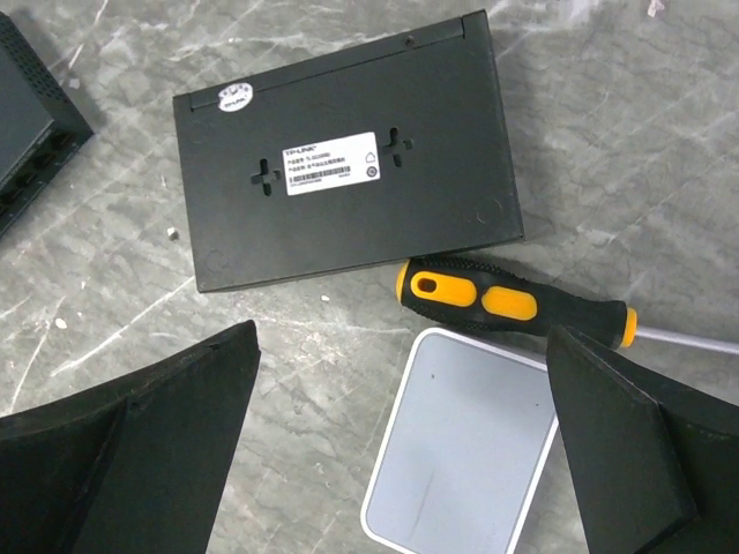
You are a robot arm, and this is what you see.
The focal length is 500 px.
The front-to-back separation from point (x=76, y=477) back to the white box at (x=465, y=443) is 0.139 m.
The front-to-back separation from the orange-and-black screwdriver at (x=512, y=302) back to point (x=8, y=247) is 0.127 m.
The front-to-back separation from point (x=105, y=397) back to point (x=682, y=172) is 0.110 m.
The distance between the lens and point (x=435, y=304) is 0.213 m.
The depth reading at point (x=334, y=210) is 0.231 m.
